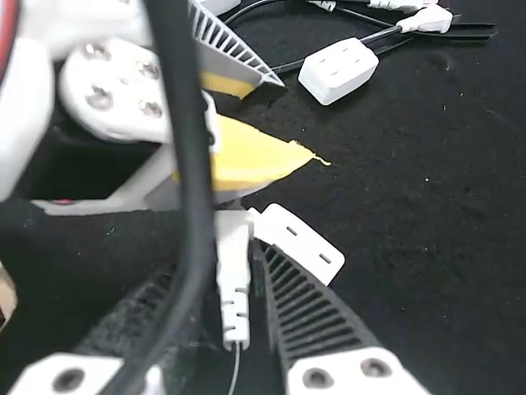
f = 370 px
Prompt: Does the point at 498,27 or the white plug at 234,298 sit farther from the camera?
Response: the point at 498,27

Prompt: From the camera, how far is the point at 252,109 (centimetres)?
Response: 23 centimetres

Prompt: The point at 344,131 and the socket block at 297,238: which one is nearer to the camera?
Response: the socket block at 297,238

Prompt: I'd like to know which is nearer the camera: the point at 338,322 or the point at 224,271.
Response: the point at 338,322

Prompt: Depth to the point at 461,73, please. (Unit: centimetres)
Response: 27 centimetres

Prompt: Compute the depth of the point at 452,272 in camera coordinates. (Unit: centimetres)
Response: 21 centimetres

